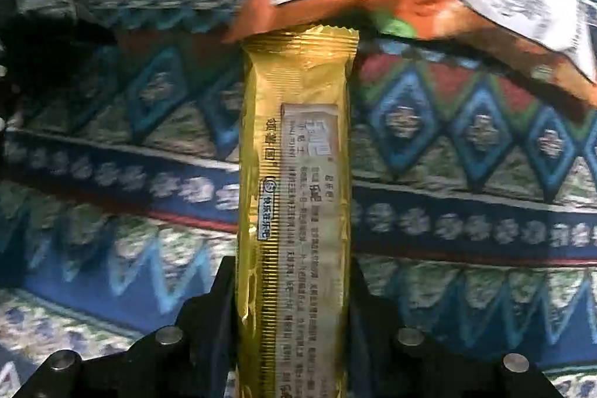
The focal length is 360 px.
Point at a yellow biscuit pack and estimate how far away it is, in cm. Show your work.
Location: (292, 258)
Edges: (237, 292), (346, 295)
Span in the image = √((346 - 237)² + (295 - 292)²) = 109 px
Real span ≈ 3.0 cm
Distance from the camera = focal length × real span / span in the image = 360 × 3.0 / 109 = 9.9 cm
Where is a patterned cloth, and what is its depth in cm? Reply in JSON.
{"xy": [510, 221], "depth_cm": 13.1}
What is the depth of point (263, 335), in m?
0.093
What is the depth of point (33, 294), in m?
0.128
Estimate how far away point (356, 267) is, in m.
0.107
